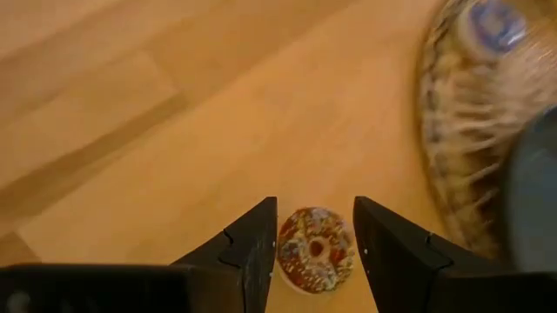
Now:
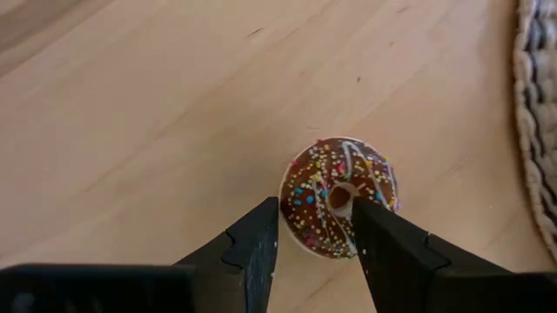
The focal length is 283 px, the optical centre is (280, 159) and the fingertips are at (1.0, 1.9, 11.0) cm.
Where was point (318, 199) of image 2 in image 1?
[300, 249]
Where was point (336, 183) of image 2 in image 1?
[312, 237]
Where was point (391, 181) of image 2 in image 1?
[347, 231]
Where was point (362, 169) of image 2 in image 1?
[328, 226]
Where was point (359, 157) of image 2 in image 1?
[324, 218]
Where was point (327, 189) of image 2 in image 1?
[306, 242]
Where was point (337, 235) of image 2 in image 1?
[317, 274]
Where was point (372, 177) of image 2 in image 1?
[336, 230]
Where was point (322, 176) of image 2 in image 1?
[301, 233]
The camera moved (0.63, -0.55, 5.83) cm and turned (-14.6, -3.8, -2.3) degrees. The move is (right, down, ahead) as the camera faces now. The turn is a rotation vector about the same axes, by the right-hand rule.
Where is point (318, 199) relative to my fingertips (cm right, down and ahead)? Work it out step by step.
Same point in image 1: (300, 249)
Lens distortion: small
Without the rotation = (300, 249) rotated by (14.6, 3.8, 2.3) degrees = (316, 175)
Shift in y = 175 - 199 = -24 px
Pixels from centre = 175 - 159 = 16 px
Depth = (focal length * move down - pixels from centre * move ahead) / shift = (283 * (-0.55) - 16 * 5.83) / (-24) = (-155.65 - 93.28) / (-24) = -248.93 / (-24) = 10.4 cm
Right of the camera = (x - centre x) * depth / focal length = (318 - 280) * 10.4 / 283 = 1.4 cm
Down from the camera = (y - centre y) * depth / focal length = (199 - 159) * 10.4 / 283 = 1.5 cm
Offset = (right, down, depth) - fingertips = (1.4, 1.5, 10.4) - (1.0, 1.9, 11.0) = (0.4, -0.4, -0.6) cm
Is that point where the fingertips would close? yes
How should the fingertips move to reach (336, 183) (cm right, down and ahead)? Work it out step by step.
Same point in image 1: (312, 237)
Lens distortion: small
Without the rotation = (312, 237) rotated by (14.6, 3.8, 2.3) degrees = (328, 165)
Shift in y = 165 - 183 = -18 px
Pixels from centre = 165 - 159 = 6 px
Depth = (focal length * move down - pixels from centre * move ahead) / shift = (283 * (-0.55) - 6 * 5.83) / (-18) = (-155.65 - 34.98) / (-18) = -190.63 / (-18) = 10.6 cm
Right of the camera = (x - centre x) * depth / focal length = (336 - 280) * 10.6 / 283 = 2.1 cm
Down from the camera = (y - centre y) * depth / focal length = (183 - 159) * 10.6 / 283 = 0.9 cm
Offset = (right, down, depth) - fingertips = (2.1, 0.9, 10.6) - (1.0, 1.9, 11.0) = (1.1, -1.0, -0.4) cm
Is that point where the fingertips would close? maybe
